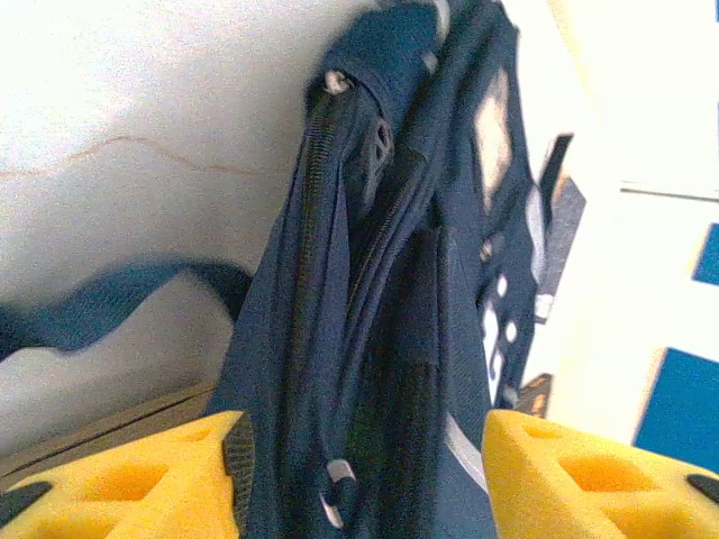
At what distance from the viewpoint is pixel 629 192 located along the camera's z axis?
756 millimetres

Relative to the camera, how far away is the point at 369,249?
0.200 m

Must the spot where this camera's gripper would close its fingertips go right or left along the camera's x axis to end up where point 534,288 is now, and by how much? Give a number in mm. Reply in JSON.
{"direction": "right", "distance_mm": 197}

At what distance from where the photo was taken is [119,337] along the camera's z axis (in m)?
0.216

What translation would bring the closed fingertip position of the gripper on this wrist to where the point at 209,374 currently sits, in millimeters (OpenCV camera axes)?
(-89, 27, 164)

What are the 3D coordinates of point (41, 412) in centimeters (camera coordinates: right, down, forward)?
(-14.5, 6.5, 19.9)

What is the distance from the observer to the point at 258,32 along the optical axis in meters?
0.227

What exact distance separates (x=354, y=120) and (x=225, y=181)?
0.282 ft

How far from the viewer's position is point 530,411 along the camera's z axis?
25.14 inches

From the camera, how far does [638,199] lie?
29.51 inches

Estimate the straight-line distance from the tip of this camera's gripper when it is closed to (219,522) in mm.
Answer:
33

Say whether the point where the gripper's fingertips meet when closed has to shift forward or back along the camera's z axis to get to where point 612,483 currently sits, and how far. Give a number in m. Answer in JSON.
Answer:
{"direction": "back", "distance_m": 0.023}

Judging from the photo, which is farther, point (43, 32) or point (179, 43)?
point (179, 43)

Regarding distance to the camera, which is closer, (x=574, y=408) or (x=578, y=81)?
(x=578, y=81)

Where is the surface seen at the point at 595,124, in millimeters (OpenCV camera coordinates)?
(312, -192, 580)

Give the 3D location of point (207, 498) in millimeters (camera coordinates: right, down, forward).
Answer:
(-25, 37, 71)

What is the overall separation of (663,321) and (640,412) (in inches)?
5.81

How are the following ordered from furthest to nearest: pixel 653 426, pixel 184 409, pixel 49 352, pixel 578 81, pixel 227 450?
pixel 653 426 > pixel 578 81 > pixel 184 409 > pixel 49 352 > pixel 227 450

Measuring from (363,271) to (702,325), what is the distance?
70.3cm

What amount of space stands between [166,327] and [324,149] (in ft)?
0.425

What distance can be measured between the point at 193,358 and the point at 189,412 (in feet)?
0.103

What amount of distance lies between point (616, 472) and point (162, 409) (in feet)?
0.750

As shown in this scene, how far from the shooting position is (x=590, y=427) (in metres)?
0.718

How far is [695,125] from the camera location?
53.0 cm

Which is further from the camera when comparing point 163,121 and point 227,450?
point 163,121

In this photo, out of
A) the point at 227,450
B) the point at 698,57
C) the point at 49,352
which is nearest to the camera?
the point at 227,450

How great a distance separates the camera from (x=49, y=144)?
0.177 m
